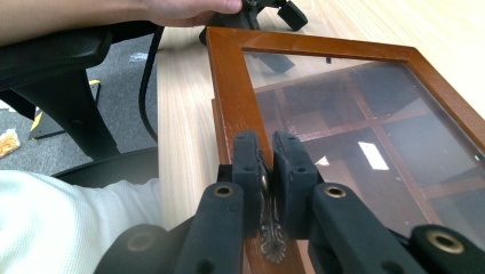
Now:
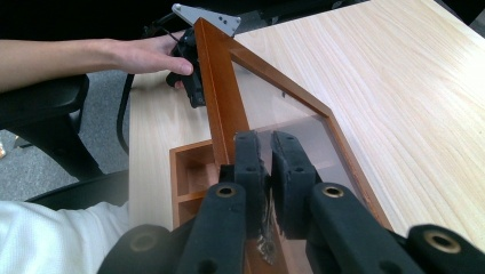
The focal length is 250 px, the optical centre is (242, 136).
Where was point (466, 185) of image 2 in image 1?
out of view
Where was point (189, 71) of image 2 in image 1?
[237, 7]
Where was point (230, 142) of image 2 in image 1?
moved
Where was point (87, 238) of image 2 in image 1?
[105, 216]
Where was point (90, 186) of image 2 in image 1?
[108, 165]
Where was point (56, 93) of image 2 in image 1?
[75, 42]
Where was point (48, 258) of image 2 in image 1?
[60, 235]
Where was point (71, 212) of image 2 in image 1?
[87, 189]
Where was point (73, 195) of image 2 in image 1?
[88, 175]
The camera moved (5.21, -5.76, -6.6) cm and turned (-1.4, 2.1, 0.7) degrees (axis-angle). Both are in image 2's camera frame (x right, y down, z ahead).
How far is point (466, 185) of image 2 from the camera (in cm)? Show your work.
In image 1: out of view, so can't triangulate
Estimated depth: about 29.4 cm
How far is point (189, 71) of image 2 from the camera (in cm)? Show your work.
In image 1: (237, 7)
Lens distortion: small
Without the rotation = (237, 7) rotated by (1.4, -2.1, -0.7) degrees = (226, -1)
Parallax in y = -1 - 71 = -72 px
Pixels from centre = -1 - 136 = -137 px
Depth = (focal length * move down - pixels from centre * move ahead) / parallax = (250 * (-5.76) - (-137) * (-6.6)) / (-72) = (-1440 - 904.2) / (-72) = -2344.2 / (-72) = 32.6 cm
